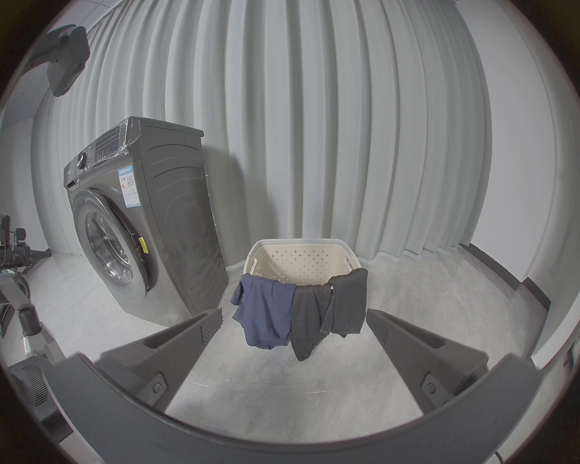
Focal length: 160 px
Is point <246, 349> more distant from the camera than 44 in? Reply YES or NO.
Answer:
NO
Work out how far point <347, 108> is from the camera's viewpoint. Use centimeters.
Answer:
The camera is 68.5 cm from point <347, 108>.
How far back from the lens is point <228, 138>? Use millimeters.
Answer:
About 757 mm from the camera.
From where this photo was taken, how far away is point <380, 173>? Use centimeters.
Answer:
Somewhere near 82.4 cm.
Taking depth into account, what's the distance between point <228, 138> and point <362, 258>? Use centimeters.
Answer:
About 117.4 cm.
